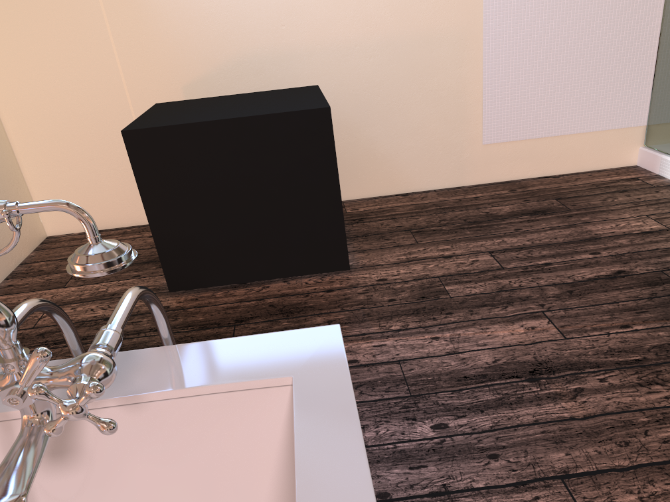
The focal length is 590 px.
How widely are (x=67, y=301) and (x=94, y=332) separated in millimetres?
426

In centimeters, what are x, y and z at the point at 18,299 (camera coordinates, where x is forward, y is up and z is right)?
(289, -24, -156)

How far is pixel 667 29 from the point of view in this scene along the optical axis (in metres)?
3.51

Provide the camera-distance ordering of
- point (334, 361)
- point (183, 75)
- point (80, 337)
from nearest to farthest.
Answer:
point (334, 361) → point (80, 337) → point (183, 75)

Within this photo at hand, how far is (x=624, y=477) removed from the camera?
1.49 m

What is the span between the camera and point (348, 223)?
3.44 meters

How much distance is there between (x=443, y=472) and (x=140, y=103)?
2.80m

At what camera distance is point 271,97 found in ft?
9.70

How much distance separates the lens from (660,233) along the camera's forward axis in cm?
286

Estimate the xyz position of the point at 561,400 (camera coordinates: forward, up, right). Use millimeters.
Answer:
(1788, -459, 696)

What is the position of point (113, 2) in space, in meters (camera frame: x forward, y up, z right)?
(3.27, 1.35, -1.20)

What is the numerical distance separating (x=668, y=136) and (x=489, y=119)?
1.08 meters

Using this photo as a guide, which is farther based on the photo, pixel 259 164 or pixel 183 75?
pixel 183 75

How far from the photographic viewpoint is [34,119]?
3.46m

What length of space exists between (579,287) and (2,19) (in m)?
3.25

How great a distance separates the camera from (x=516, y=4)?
3.45 meters

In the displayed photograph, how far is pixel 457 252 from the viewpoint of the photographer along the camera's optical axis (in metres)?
2.88

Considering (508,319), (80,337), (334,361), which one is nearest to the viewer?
(334,361)

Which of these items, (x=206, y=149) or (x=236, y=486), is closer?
(x=236, y=486)

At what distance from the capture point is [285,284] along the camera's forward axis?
9.02 feet

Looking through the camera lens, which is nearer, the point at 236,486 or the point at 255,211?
the point at 236,486

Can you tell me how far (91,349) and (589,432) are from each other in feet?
4.73

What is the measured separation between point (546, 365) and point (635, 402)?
0.96 feet
